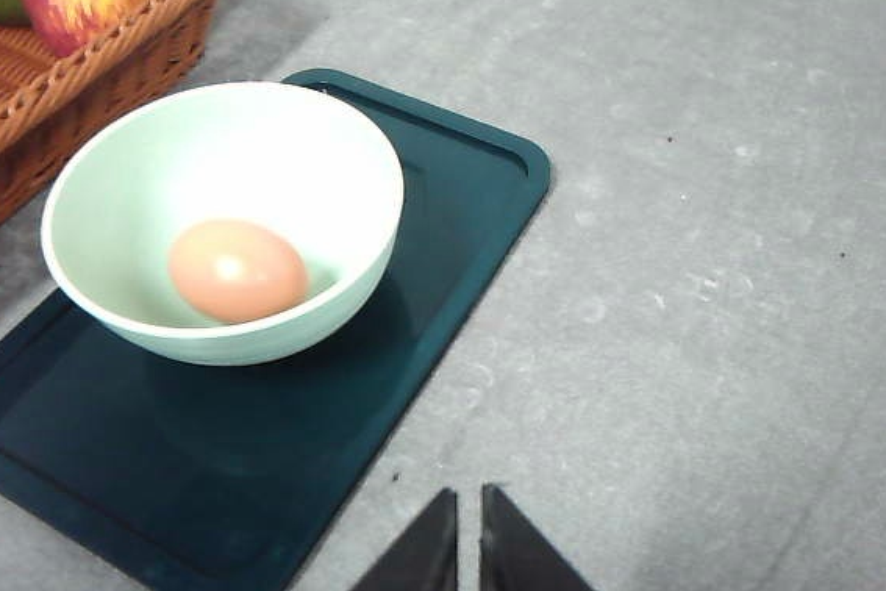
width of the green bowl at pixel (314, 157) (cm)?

12.4cm.

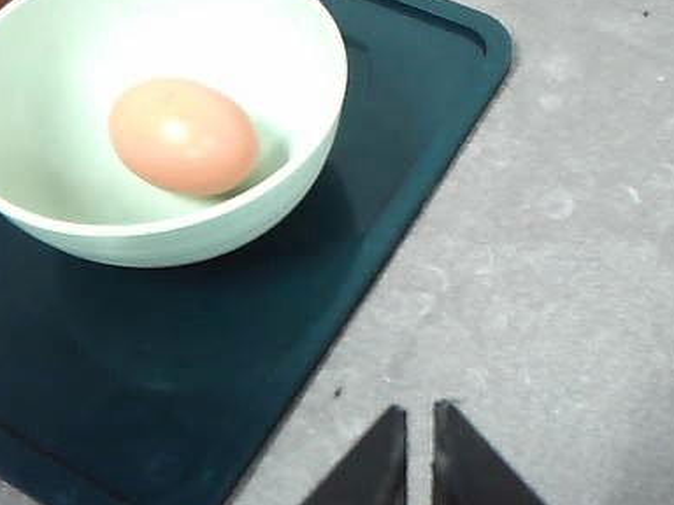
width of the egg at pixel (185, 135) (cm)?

5.2cm.

